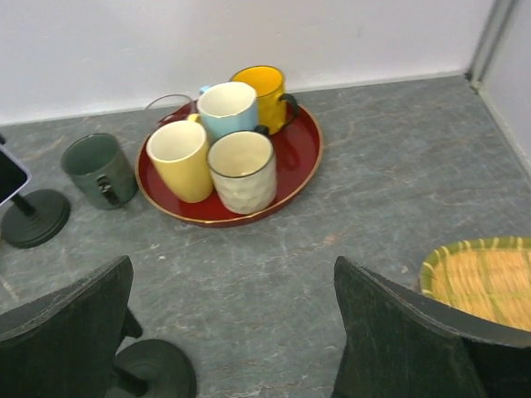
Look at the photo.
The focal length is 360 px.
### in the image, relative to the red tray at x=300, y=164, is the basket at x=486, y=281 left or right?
Right

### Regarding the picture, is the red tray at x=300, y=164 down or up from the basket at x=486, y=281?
Up

